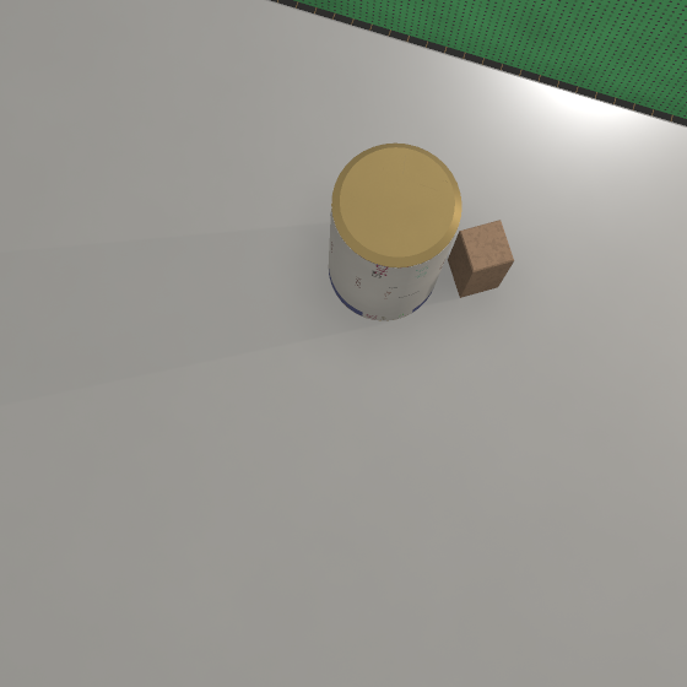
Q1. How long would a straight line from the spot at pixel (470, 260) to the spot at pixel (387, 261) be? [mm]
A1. 83 mm

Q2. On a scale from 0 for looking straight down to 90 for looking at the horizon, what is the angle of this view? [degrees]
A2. 12°

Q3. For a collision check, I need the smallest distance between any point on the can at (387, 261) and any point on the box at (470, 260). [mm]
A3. 7 mm

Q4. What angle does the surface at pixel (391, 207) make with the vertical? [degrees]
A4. 90°

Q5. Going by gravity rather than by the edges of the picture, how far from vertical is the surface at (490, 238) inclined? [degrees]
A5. 90°

